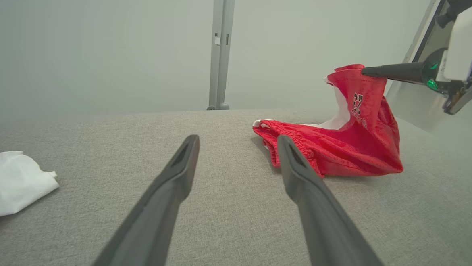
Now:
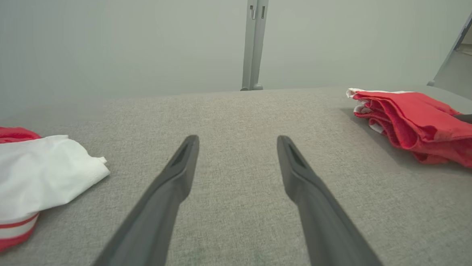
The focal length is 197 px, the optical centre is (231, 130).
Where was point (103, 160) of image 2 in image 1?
[53, 174]
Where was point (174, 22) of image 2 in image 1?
[142, 45]
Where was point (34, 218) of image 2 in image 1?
out of view
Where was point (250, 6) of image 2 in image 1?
[215, 34]
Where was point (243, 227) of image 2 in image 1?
[174, 231]
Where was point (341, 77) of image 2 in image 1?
[300, 99]
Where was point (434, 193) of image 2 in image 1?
[345, 200]
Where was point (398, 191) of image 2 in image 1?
hidden
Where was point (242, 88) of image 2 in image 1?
[208, 106]
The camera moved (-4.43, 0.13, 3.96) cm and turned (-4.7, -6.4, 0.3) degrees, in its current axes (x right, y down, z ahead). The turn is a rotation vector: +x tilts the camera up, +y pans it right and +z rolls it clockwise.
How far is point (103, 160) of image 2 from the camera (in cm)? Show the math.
In image 1: (53, 174)
Lens distortion: too large to triangulate
Depth ≈ 20.2 cm
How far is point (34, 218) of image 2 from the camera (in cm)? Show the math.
In image 1: out of view, so can't triangulate
Depth ≈ 15.4 cm
